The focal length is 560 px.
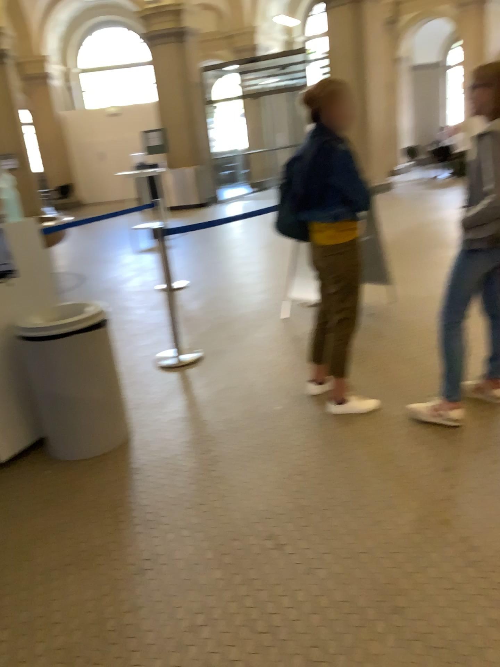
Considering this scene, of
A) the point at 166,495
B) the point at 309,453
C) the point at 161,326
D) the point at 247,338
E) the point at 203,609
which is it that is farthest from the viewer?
the point at 161,326

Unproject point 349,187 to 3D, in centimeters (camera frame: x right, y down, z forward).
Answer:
(48, -70, 271)

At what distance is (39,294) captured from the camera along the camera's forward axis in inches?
120

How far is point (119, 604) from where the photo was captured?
1895mm

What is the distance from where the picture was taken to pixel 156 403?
3.39 meters

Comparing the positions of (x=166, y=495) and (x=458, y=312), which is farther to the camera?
(x=458, y=312)

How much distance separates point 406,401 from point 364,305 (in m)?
1.80

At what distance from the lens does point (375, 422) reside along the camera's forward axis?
2871mm

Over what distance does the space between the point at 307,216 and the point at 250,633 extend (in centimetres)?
188

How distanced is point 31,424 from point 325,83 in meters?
2.29

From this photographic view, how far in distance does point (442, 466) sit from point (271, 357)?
5.49 feet

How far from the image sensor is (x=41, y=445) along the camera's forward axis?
3035 millimetres

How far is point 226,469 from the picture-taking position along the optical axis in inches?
103

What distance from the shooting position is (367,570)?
192 centimetres

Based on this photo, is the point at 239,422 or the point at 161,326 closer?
the point at 239,422

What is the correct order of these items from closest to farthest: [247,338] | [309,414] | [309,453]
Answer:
[309,453], [309,414], [247,338]

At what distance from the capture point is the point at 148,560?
6.84 feet

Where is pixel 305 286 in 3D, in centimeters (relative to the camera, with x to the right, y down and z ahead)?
(48, -40, 496)

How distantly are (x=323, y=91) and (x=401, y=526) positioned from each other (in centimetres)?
192

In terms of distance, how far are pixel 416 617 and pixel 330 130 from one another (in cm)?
203

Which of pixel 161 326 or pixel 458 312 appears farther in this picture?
pixel 161 326

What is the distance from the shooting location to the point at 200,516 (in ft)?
7.58

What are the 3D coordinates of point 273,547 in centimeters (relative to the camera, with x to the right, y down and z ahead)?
(8, 81, 208)
